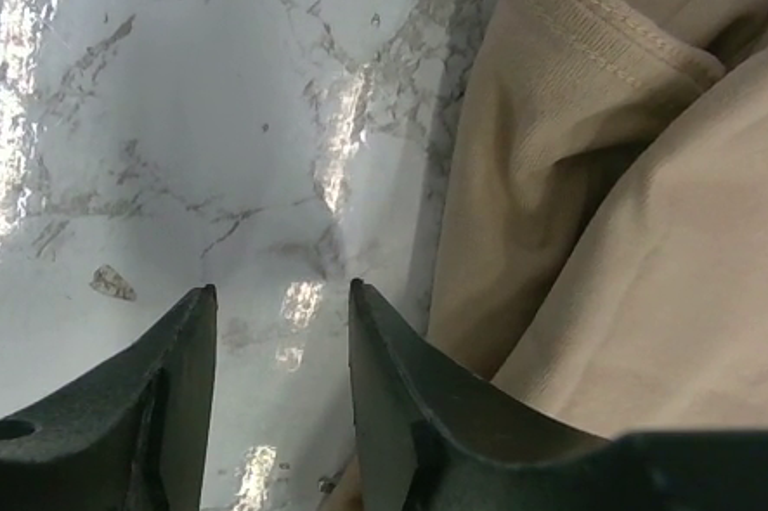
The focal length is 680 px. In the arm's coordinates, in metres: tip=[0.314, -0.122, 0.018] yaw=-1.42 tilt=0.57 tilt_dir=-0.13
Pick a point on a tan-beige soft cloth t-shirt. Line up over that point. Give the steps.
Tan-beige soft cloth t-shirt: pixel (633, 271)
Where the gripper would land: (272, 284)
Gap right in the image ~ 0.067 m
Gap up in the image ~ 0.012 m
Image right, in the arm's axes = (cos(yaw), sin(yaw)) = (cos(-1.42), sin(-1.42)) = (0.150, -0.989)
Image up, in the arm's axes = (-sin(yaw), cos(yaw)) = (0.989, 0.150)
Move = gap right * image right + gap up * image up = 0.067 * (0.150, -0.989) + 0.012 * (0.989, 0.150) = (0.022, -0.064) m
Target = tip + move = (0.314, -0.122) + (0.022, -0.064) = (0.336, -0.186) m
Length of the move = sqrt(0.022**2 + (-0.064)**2) = 0.068 m
Lined up to begin with (within 0.02 m)? 0.068 >= 0.02, so no
